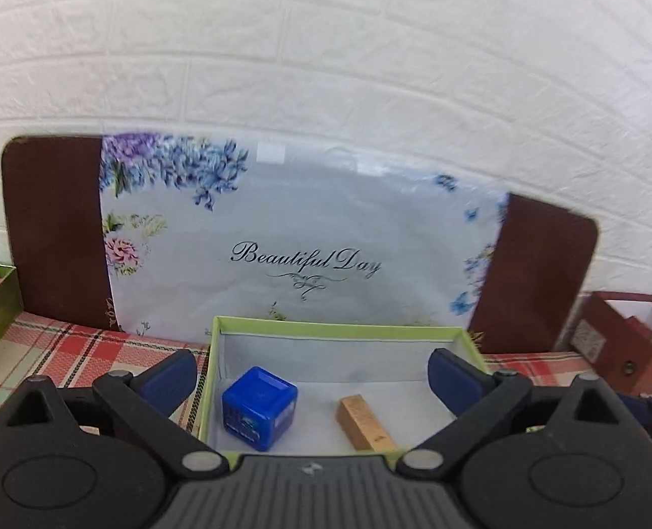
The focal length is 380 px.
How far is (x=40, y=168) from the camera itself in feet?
1.102

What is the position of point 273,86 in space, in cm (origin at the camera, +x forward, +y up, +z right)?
(35.7, 18.5, -5.3)

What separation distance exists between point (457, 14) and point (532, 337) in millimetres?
478

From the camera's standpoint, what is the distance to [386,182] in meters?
0.395

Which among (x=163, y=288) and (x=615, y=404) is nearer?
(x=615, y=404)

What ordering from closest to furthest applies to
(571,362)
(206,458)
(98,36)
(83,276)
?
(206,458), (98,36), (83,276), (571,362)

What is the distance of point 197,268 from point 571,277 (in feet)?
1.747

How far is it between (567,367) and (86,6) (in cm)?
82.6

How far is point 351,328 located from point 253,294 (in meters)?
0.127

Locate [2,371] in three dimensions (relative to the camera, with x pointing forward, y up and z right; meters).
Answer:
(0.303, -0.128, -0.377)

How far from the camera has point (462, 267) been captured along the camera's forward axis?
45.4 centimetres

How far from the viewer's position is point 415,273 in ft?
1.470

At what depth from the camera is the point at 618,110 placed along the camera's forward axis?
1.312 ft

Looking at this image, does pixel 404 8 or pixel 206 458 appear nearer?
pixel 206 458

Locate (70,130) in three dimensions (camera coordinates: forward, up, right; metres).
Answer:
(0.339, 0.156, -0.293)

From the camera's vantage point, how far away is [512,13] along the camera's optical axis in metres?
0.336

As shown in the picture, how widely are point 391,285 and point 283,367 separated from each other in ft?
0.530

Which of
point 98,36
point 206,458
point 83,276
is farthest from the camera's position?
point 83,276

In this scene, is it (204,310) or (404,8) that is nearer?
(404,8)

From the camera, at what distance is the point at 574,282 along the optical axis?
1.628ft

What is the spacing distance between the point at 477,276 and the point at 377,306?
0.455 feet

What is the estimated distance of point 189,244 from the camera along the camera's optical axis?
1.296 ft

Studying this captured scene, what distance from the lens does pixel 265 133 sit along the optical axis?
1.239 feet
